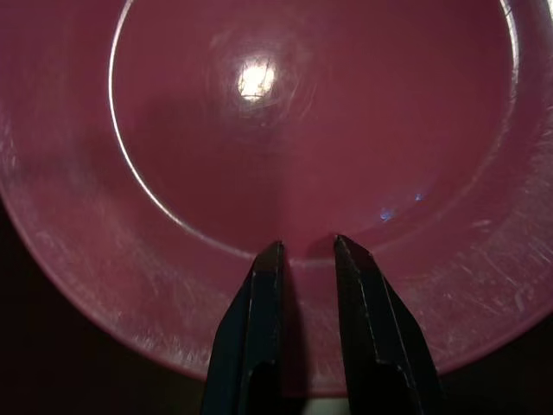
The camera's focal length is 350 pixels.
The distance between the camera and the spot at pixel 160,216 comes out to 13.3 cm.
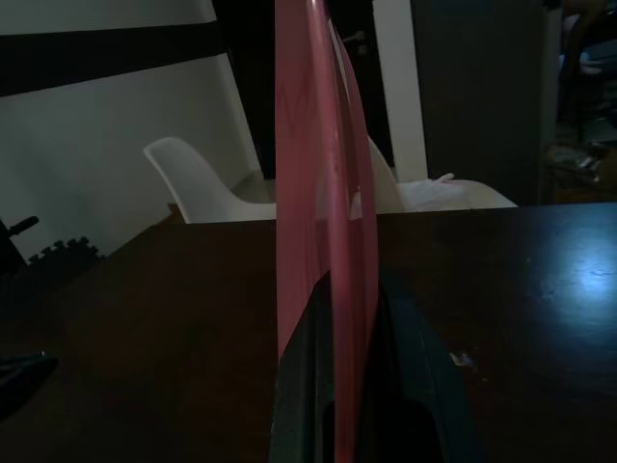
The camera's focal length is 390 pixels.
The distance between the camera and the spot at pixel 556,237 comes out to 42.6 cm.
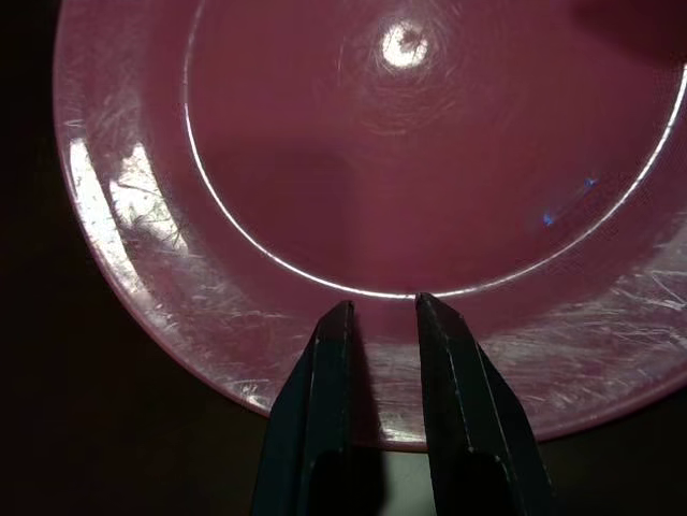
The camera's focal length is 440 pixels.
The distance between the camera and the spot at pixel 498,55 comes out to 12.3 cm.
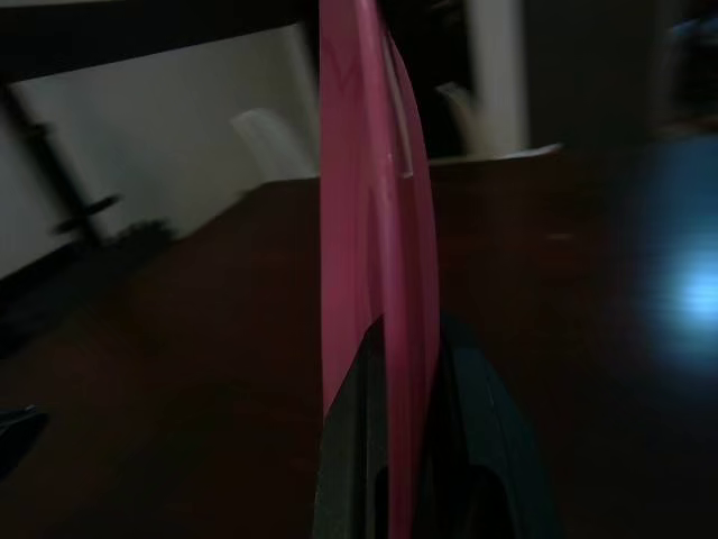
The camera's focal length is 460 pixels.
The distance between the camera and the spot at pixel 393,492 comes out to 6.7 cm.
